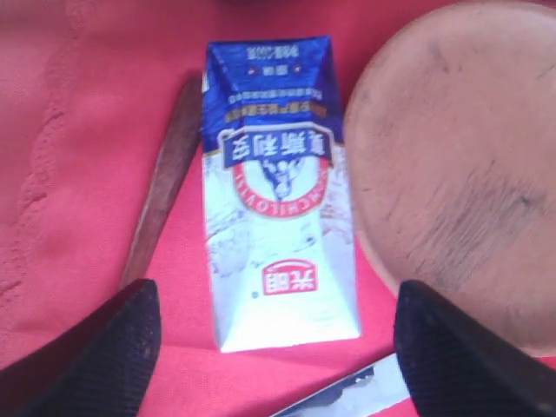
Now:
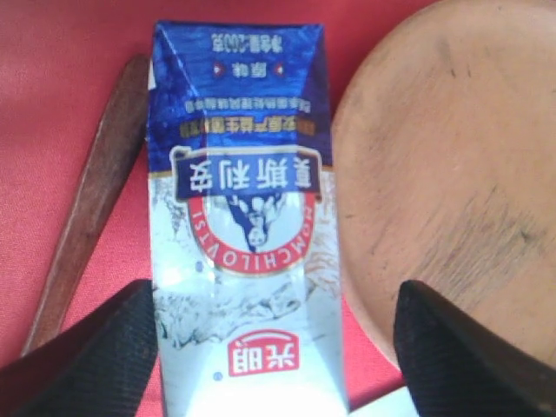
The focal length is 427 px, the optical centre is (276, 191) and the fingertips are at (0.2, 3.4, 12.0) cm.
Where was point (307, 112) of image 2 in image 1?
[319, 99]
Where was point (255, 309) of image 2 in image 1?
[282, 244]
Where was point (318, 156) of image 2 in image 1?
[330, 133]
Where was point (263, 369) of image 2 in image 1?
[289, 290]
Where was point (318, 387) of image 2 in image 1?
[332, 305]
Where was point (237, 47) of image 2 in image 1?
[266, 55]
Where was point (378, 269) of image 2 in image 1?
[393, 233]
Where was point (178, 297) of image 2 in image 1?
[225, 240]
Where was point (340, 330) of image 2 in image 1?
[353, 267]
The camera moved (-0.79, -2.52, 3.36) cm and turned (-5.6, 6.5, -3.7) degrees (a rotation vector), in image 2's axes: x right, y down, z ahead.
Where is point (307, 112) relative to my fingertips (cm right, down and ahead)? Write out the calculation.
Match in image 1: (319, 99)
Lens distortion: small
Without the rotation = (319, 99) rotated by (5.6, -6.5, 3.7) degrees = (278, 56)
Disparity in y = 56 - 112 = -56 px
Pixels from centre = 56 - 191 = -135 px
Depth = (focal length × move down - pixels from centre × move ahead) / disparity = (427 × (-2.52) - (-135) × 3.36) / (-56) = (-1076.04 - (-453.6)) / (-56) = -622.44 / (-56) = 11.1 cm
Right of the camera = (x - centre x) × depth / focal length = (307 - 276) × 11.1 / 427 = 0.8 cm
Down from the camera = (y - centre y) × depth / focal length = (112 - 191) × 11.1 / 427 = -2.1 cm
From the fingertips = (right, down, depth) - fingertips = (0.8, -2.1, 11.1) - (0.2, 3.4, 12.0) = (0.6, -5.5, -0.9) cm
Between the fingers? no
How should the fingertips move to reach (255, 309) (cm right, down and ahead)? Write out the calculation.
Match in image 1: (282, 244)
Lens distortion: small
Without the rotation = (282, 244) rotated by (5.6, -6.5, 3.7) degrees = (231, 201)
Disparity in y = 201 - 309 = -108 px
Pixels from centre = 201 - 191 = 10 px
Depth = (focal length × move down - pixels from centre × move ahead) / disparity = (427 × (-2.52) - 10 × 3.36) / (-108) = (-1076.04 - 33.6) / (-108) = -1109.64 / (-108) = 10.3 cm
Right of the camera = (x - centre x) × depth / focal length = (255 - 276) × 10.3 / 427 = -0.5 cm
Down from the camera = (y - centre y) × depth / focal length = (309 - 191) × 10.3 / 427 = 2.8 cm
From the fingertips = (right, down, depth) - fingertips = (-0.5, 2.8, 10.3) - (0.2, 3.4, 12.0) = (-0.7, -0.6, -1.7) cm
Between the fingers? maybe
